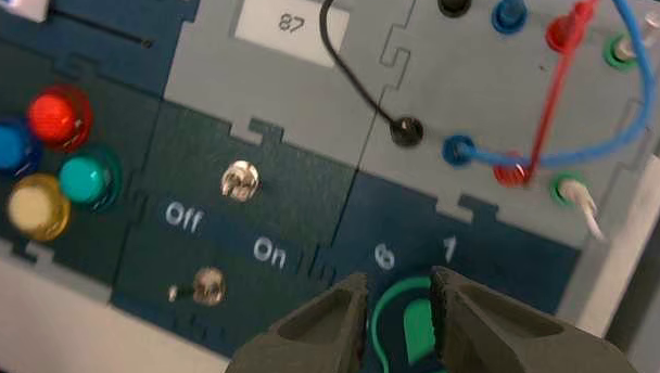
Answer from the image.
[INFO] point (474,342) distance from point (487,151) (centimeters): 11
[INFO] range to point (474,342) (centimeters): 10
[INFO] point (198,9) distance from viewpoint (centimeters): 22
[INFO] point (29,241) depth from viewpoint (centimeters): 25
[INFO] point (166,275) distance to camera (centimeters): 23
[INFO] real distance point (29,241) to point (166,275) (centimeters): 8
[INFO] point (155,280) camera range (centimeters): 23
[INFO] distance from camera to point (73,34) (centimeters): 24
